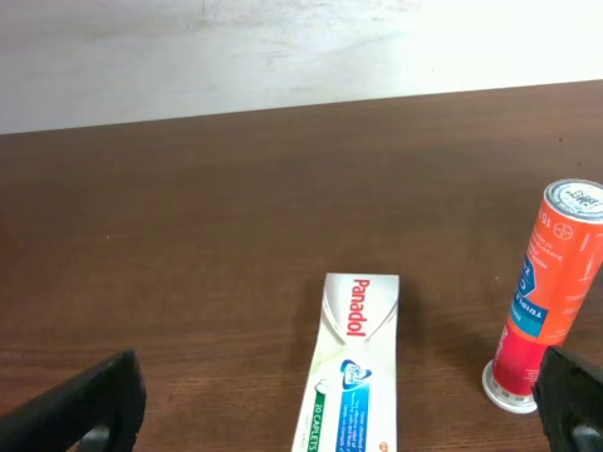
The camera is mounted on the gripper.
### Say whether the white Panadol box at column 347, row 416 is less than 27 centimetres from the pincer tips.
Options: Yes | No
Yes

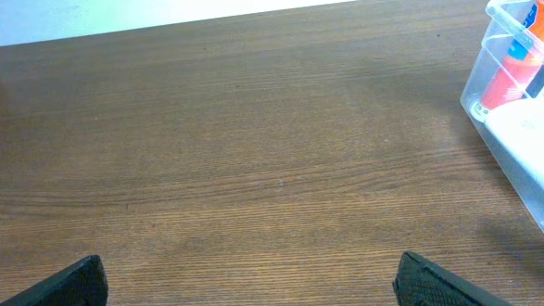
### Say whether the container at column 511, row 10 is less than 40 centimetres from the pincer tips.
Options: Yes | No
Yes

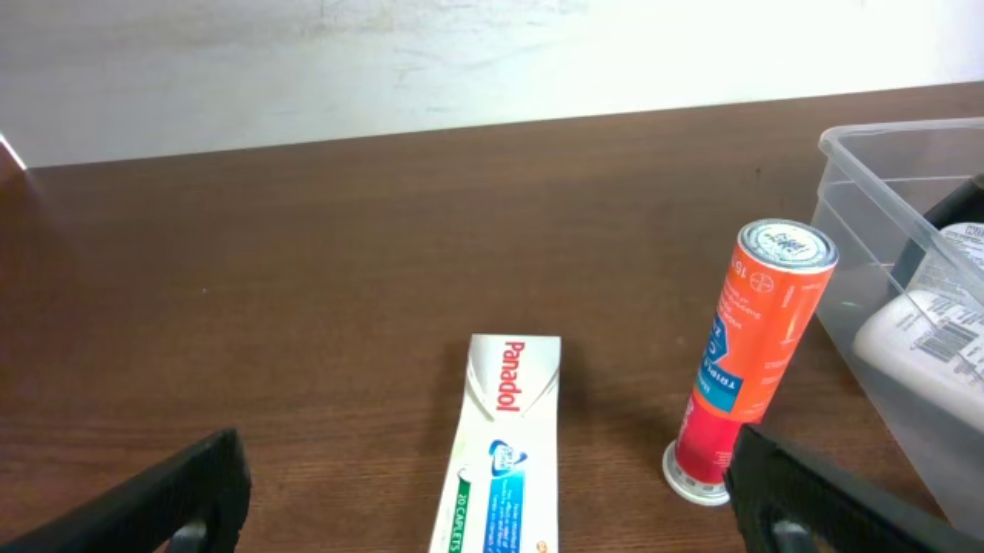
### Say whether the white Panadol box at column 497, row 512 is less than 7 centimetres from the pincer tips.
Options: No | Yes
No

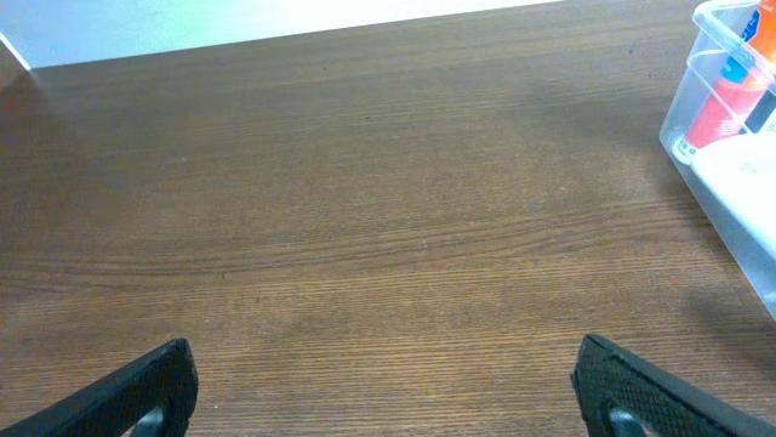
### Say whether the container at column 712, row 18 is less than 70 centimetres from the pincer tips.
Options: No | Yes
Yes

